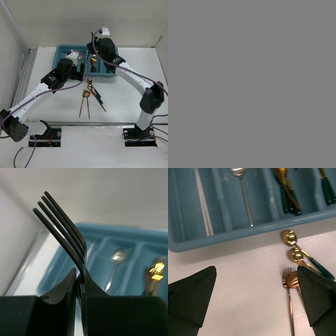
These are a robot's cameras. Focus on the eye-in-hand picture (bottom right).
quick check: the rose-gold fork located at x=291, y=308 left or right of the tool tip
Should be right.
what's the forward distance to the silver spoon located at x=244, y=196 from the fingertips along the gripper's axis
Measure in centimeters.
Roughly 29.4 centimeters ahead of the tips.
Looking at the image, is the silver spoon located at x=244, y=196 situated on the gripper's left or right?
Should be left.
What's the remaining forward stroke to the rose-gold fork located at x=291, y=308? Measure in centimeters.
Still 3.3 centimeters.
